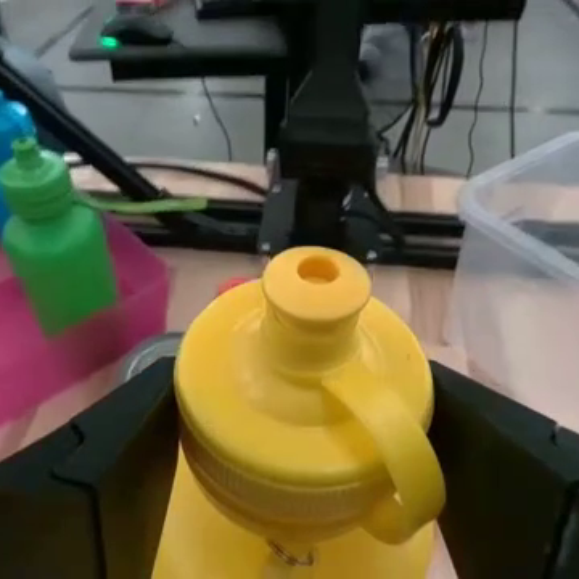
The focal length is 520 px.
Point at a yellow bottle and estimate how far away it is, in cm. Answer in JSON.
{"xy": [301, 402], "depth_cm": 8.0}
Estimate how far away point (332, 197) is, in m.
0.51
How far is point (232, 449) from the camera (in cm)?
8.0
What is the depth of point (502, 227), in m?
0.35
